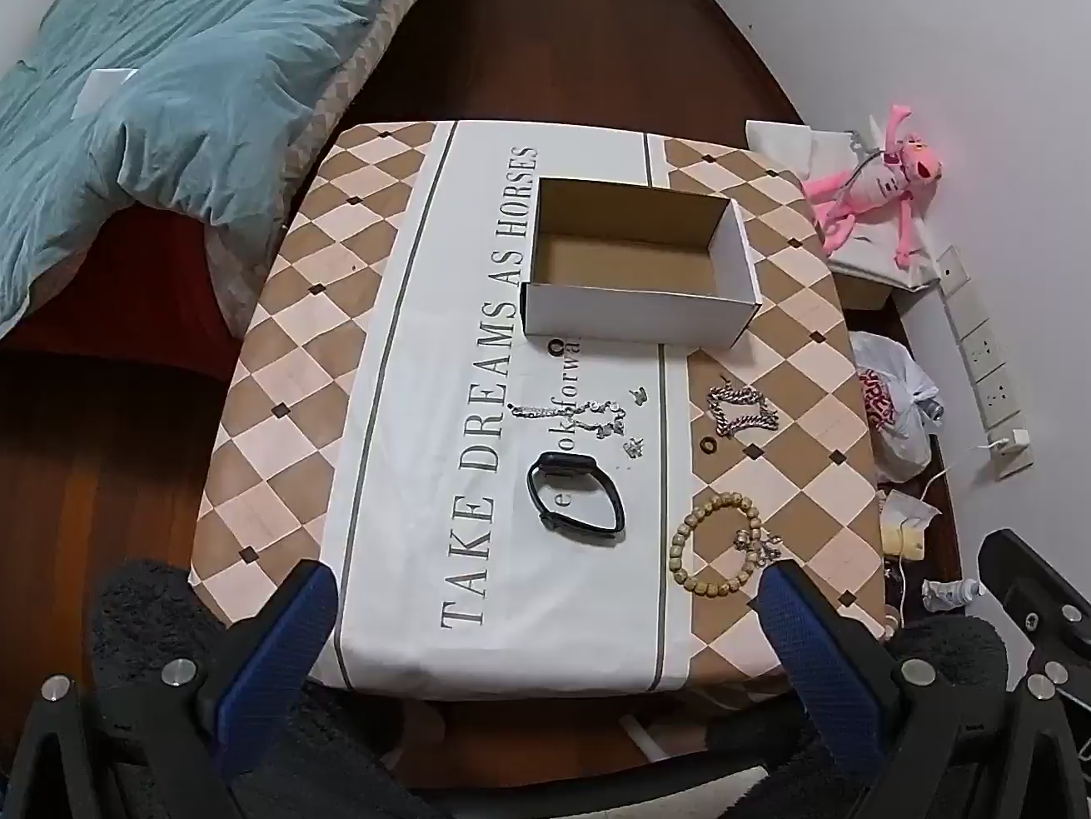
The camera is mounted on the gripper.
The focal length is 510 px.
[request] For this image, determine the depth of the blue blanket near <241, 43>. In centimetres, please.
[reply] Maybe 39.4 centimetres.
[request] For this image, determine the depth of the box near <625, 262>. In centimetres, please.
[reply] Maybe 45.0 centimetres.
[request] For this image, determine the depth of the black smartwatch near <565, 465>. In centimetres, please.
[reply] Maybe 34.2 centimetres.
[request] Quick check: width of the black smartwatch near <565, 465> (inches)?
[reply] About 2.5 inches across.
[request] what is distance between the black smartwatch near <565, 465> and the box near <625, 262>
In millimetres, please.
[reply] About 213 millimetres, straight-line.
